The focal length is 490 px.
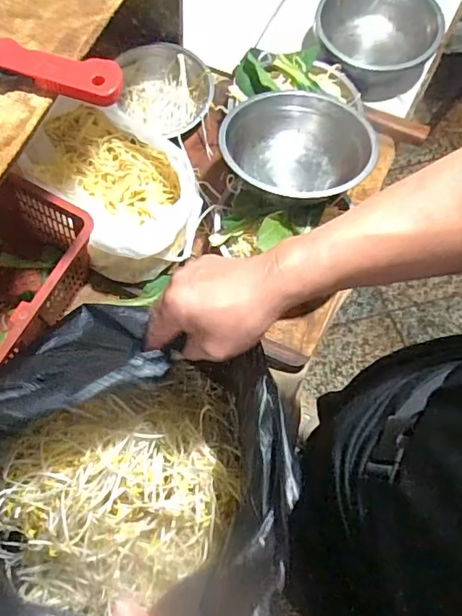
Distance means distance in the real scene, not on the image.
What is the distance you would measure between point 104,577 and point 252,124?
59.8 centimetres

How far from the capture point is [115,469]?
1.589 ft

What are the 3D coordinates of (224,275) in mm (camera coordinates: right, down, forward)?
(-9, -27, 405)

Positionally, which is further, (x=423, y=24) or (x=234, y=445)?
(x=423, y=24)

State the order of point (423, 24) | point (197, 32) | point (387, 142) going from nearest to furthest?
point (387, 142), point (423, 24), point (197, 32)

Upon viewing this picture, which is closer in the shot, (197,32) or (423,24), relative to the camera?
(423,24)

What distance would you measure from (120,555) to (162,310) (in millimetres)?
298

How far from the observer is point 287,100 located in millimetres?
685

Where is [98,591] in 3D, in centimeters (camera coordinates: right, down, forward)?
(-15.0, 31.8, 52.3)

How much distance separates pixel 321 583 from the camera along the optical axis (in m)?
0.398

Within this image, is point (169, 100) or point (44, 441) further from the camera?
point (169, 100)

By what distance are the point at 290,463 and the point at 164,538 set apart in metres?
0.194

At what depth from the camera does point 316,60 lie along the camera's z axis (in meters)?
0.760

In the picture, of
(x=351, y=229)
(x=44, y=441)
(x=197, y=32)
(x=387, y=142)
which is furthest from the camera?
(x=197, y=32)

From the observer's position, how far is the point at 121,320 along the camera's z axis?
0.532 m

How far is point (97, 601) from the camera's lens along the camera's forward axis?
0.531 metres

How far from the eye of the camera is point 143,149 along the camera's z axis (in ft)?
2.398

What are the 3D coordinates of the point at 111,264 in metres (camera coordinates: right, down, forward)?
(-0.164, -0.059, 0.640)

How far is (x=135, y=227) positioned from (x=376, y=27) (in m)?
0.580

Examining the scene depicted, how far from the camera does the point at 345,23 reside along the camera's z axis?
88.0 cm

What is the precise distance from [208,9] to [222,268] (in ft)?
3.481

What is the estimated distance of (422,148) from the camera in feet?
2.675

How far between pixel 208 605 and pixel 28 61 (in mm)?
469
